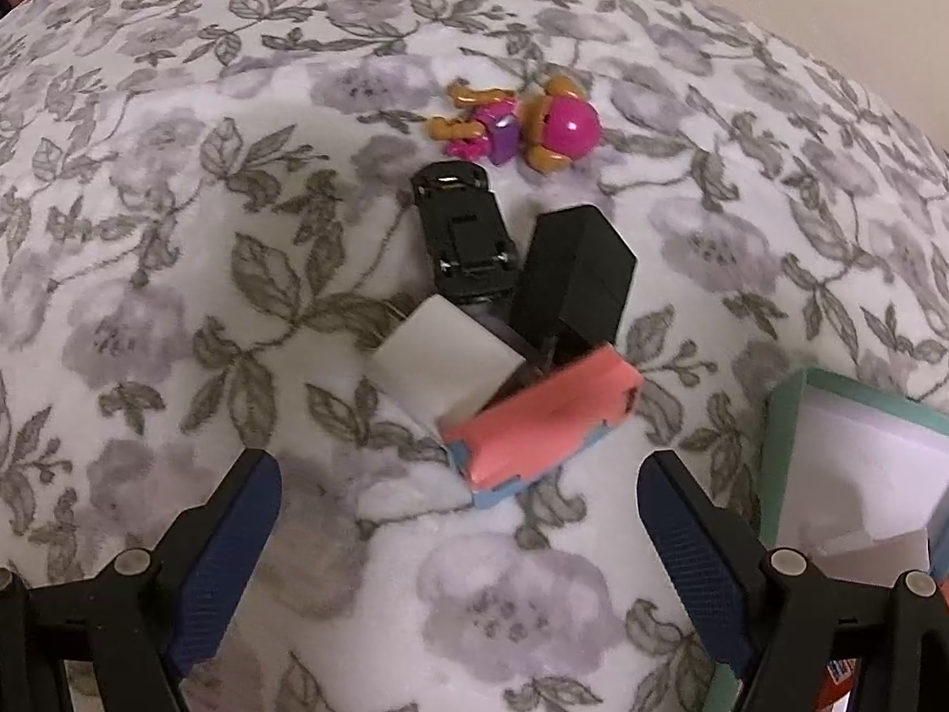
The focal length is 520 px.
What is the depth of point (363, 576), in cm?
17.1
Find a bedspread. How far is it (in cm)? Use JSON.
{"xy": [130, 253], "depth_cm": 22.8}
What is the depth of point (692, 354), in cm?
21.7
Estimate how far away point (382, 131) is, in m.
0.267
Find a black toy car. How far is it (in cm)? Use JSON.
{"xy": [474, 257], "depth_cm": 20.2}
